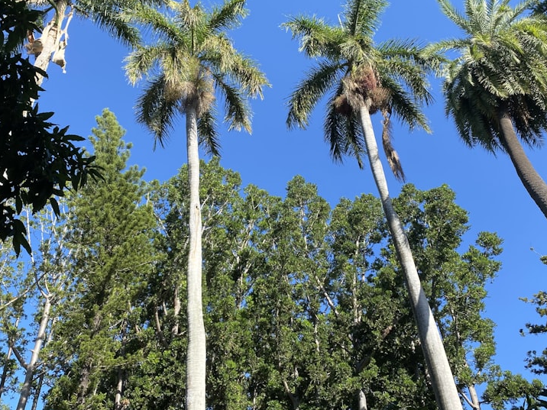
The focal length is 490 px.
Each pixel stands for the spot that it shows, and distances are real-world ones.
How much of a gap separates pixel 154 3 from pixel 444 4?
29.8 feet

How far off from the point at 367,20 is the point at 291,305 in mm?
12231

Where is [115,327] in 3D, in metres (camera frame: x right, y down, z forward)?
(-5.83, 4.53, 18.02)

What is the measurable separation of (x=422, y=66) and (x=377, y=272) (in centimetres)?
1129

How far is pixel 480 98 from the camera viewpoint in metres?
14.4

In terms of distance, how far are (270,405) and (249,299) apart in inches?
192

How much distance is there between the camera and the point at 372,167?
45.5ft

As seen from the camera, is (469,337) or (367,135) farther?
(469,337)

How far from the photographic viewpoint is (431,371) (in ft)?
35.4

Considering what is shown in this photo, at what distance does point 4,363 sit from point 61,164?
66.8 ft

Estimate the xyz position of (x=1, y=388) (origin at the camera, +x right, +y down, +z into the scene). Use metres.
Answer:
(-11.36, 7.66, 20.38)

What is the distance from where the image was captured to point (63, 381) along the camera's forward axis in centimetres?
1362

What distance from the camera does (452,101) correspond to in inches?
594

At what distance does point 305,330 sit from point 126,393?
778cm

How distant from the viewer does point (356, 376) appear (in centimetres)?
2074

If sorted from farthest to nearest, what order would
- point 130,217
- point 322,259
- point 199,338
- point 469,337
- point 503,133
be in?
point 322,259 > point 469,337 > point 130,217 > point 503,133 > point 199,338

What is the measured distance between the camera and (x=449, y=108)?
15807 millimetres

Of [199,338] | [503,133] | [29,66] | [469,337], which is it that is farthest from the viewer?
[469,337]

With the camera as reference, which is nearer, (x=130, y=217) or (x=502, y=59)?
(x=502, y=59)

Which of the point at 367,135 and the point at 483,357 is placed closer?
the point at 367,135

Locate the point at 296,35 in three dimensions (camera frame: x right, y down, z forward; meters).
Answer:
(0.70, -5.29, 15.03)

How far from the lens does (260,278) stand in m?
22.8

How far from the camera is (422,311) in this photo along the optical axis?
1152cm
